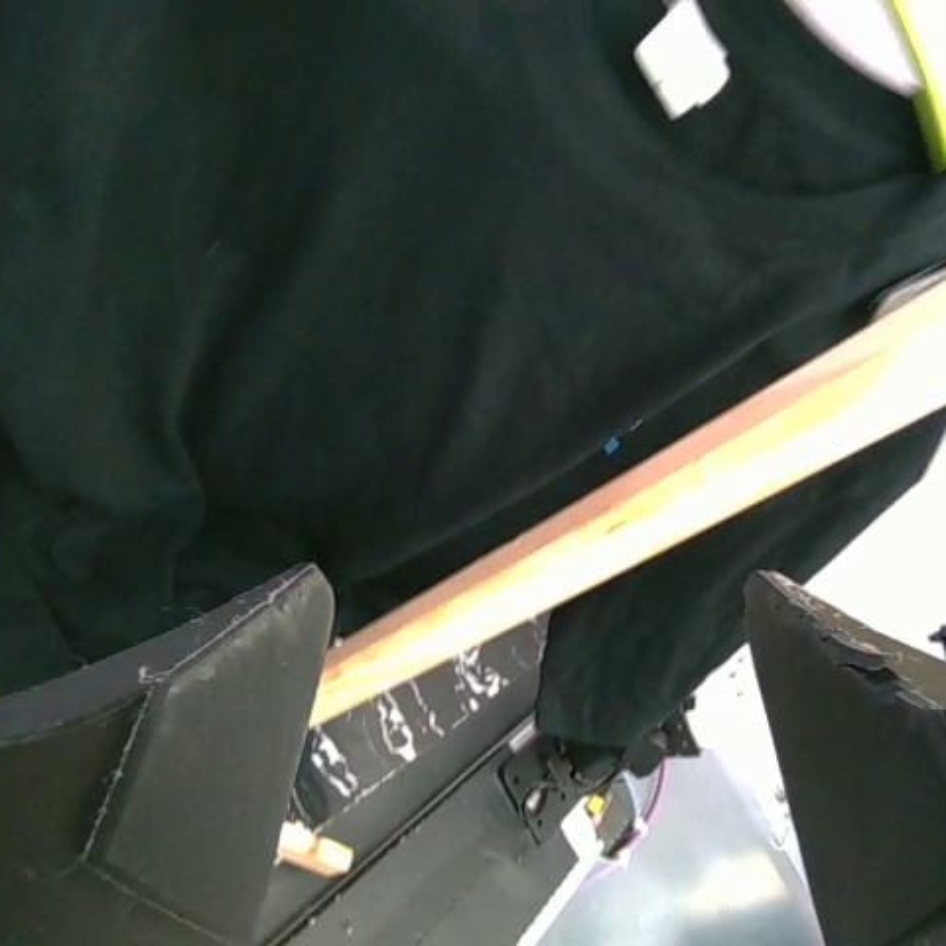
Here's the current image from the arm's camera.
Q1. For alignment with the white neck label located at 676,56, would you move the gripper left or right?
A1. right

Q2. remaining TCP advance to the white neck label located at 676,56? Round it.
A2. 20cm

